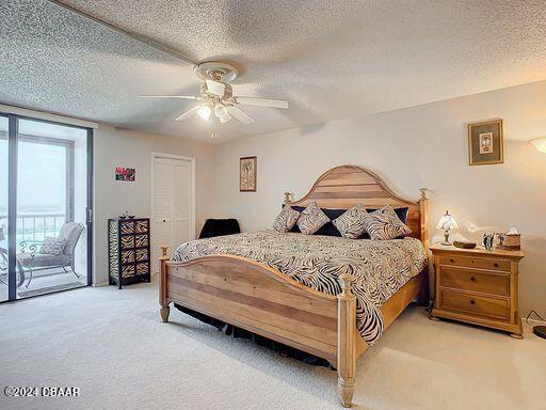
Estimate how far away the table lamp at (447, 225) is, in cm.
317.0
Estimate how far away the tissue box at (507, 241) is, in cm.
279.1
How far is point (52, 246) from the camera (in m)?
3.969
